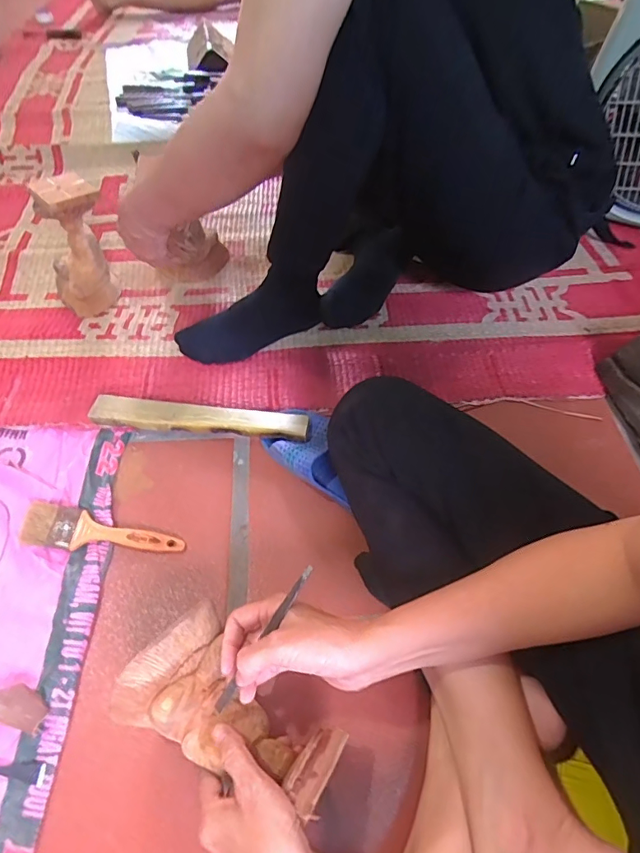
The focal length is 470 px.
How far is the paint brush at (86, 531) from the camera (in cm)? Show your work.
Opposite edges: (23, 521), (186, 545)
True span parallel to the image plane: about 18.8 cm
Span in the image = sqrt((186 - 23)^2 + (545 - 521)^2) = 165 px
Depth = focal length * true span / span in the image = 470 * 18.8 / 165 = 53.6 cm
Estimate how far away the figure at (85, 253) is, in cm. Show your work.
Opposite edges: (60, 174), (100, 316)
True span parallel to the image plane: about 21.9 cm
Span in the image = sqrt((100 - 60)^2 + (316 - 174)^2) = 148 px
Depth = focal length * true span / span in the image = 470 * 21.9 / 148 = 69.5 cm
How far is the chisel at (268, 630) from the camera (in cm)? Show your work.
Opposite edges: (308, 566), (217, 712)
True span parallel to the image plane: about 14.3 cm
Span in the image = sqrt((308 - 217)^2 + (712 - 566)^2) = 172 px
Depth = focal length * true span / span in the image = 470 * 14.3 / 172 = 39.1 cm
